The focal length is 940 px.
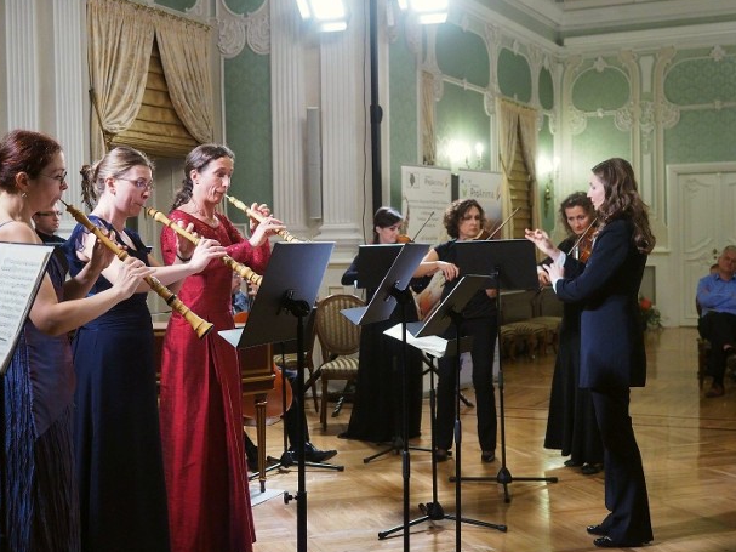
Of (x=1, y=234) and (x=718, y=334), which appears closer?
(x=1, y=234)

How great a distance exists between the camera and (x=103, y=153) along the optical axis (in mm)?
7063

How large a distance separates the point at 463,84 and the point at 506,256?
253 inches

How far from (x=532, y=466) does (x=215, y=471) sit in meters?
2.37

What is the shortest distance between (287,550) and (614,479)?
1.40 metres

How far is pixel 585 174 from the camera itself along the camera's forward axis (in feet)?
44.8

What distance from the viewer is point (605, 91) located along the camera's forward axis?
13581mm

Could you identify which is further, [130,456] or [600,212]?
[600,212]

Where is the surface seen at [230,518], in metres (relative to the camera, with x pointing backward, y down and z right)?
(-3.61, 0.94, -0.53)

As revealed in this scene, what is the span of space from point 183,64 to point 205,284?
4.70 metres

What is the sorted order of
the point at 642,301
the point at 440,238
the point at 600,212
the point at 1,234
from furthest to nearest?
the point at 642,301 → the point at 440,238 → the point at 600,212 → the point at 1,234

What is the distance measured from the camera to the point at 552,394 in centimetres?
563

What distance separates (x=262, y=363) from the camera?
4.74m

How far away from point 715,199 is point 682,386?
19.2ft

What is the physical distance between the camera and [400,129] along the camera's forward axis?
8.39 meters

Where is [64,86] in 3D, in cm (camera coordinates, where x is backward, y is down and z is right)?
(-672, -136, -217)

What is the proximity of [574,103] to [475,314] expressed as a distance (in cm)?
910

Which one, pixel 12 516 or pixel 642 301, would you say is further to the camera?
pixel 642 301

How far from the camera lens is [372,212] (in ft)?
26.2

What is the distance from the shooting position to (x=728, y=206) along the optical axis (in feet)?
43.4

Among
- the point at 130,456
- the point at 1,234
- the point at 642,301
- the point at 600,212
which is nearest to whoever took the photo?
the point at 1,234

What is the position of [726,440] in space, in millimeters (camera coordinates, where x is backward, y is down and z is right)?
(-5956, 1050, 2285)

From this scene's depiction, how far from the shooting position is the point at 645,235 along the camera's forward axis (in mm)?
3808
